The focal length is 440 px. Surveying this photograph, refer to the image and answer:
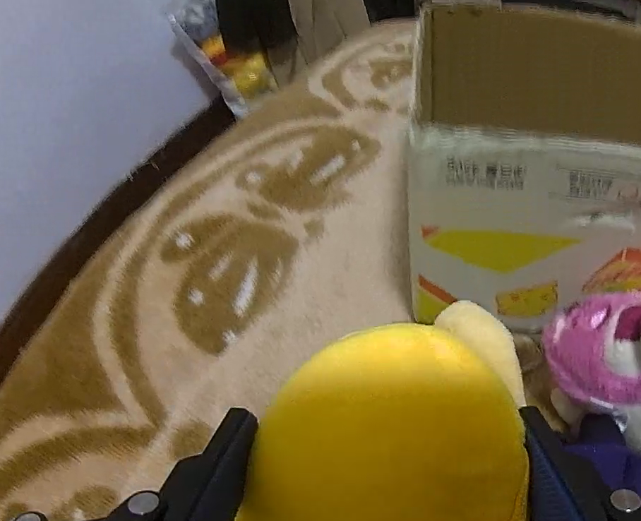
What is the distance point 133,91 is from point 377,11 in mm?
680

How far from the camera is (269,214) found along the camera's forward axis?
28.8cm

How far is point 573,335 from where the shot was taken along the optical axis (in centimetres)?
13.7

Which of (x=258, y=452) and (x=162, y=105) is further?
(x=162, y=105)

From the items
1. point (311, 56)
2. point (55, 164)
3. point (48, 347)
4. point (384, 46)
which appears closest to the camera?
point (48, 347)

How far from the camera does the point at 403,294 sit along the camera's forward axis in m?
0.218

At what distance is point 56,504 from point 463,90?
33.7cm

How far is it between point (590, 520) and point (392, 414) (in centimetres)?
5.0

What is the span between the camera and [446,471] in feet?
0.278

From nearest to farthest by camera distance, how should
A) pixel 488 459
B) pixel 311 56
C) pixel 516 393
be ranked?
1. pixel 488 459
2. pixel 516 393
3. pixel 311 56

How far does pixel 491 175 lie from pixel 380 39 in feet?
1.582

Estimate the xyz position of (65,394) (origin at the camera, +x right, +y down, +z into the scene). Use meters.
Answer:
(-0.158, 0.075, 0.223)

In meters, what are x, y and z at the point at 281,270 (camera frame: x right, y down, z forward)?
(-0.023, 0.005, 0.251)

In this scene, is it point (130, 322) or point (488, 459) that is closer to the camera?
point (488, 459)

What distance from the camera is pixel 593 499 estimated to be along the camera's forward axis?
62 mm

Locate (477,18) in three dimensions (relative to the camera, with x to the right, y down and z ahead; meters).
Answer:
(0.082, -0.140, 0.208)

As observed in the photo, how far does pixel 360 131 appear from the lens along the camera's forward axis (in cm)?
33.7

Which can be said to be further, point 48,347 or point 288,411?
point 48,347

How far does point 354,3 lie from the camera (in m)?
1.004

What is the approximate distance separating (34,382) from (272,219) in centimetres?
19.5

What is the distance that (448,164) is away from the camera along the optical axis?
0.423ft

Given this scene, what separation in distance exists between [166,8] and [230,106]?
0.357 m

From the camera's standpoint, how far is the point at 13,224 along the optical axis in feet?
2.669
